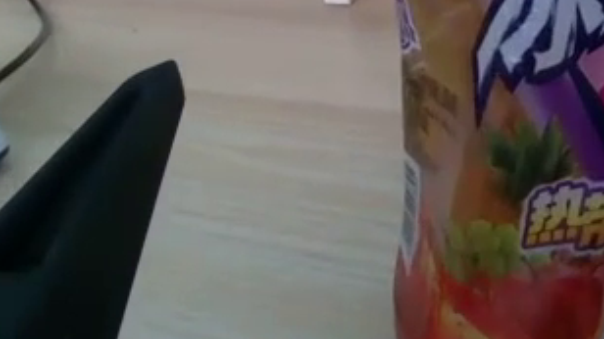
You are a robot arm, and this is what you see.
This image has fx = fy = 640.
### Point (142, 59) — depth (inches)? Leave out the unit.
14.8

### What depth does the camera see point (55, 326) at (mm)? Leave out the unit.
81

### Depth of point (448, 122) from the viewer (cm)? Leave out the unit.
11.8

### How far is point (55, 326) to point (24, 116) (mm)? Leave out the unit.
286

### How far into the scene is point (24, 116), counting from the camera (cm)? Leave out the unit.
34.2

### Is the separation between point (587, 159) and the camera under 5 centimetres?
no

